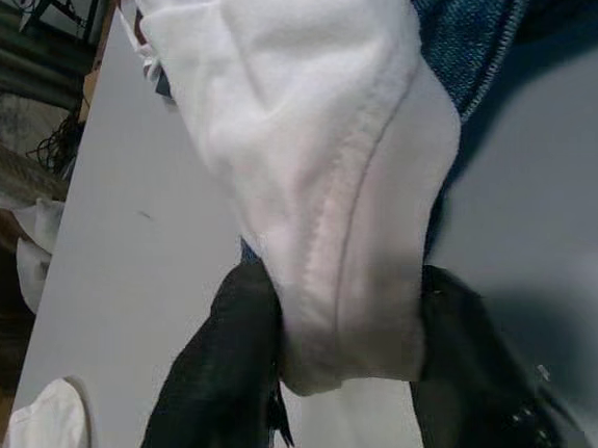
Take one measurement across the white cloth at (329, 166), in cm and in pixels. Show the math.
Actual size ≈ 4.5 cm
Endpoints: (233, 206), (456, 116)
Apparent size = √((456 - 233)² + (206 - 116)²) = 240 px
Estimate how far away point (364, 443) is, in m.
0.129
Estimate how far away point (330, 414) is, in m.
0.141
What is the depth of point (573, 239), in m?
0.095
